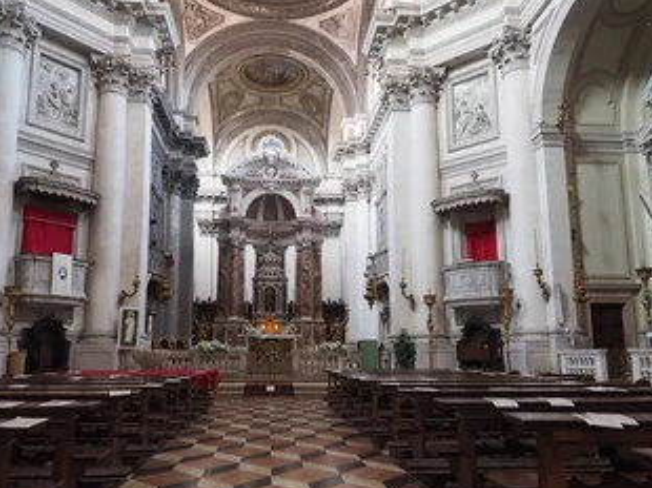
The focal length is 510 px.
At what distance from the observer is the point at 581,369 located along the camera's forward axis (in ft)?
27.7

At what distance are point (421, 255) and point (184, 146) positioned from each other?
11.0 metres

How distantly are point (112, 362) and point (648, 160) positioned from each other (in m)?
11.1

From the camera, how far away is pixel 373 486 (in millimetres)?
3346

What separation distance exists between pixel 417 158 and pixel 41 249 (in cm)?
846

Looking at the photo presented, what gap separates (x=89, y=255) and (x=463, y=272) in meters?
7.99

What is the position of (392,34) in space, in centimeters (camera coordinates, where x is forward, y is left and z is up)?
(1341, -164, 521)

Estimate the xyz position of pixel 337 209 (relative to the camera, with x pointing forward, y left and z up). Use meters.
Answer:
(25.22, -0.51, 1.59)

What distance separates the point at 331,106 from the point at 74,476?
2458 centimetres

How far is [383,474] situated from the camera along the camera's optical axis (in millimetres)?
3683

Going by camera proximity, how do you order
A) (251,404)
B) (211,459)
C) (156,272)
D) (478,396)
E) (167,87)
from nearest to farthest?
(478,396) → (211,459) → (251,404) → (156,272) → (167,87)

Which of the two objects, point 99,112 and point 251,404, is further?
point 99,112

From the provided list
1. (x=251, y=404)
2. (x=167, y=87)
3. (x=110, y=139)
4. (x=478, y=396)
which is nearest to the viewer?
(x=478, y=396)

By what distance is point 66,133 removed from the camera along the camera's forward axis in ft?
35.3

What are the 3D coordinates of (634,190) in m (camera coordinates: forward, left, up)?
(10.30, -6.00, 1.00)

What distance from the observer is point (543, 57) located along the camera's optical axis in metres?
10.3

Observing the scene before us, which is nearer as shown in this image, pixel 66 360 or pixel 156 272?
pixel 66 360

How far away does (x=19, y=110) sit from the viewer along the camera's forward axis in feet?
32.7

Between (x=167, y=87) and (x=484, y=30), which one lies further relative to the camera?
(x=167, y=87)

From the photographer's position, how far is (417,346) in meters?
11.3

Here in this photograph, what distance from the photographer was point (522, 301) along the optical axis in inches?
398

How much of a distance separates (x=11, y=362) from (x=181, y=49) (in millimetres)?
14398

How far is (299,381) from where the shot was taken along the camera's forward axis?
1197 centimetres
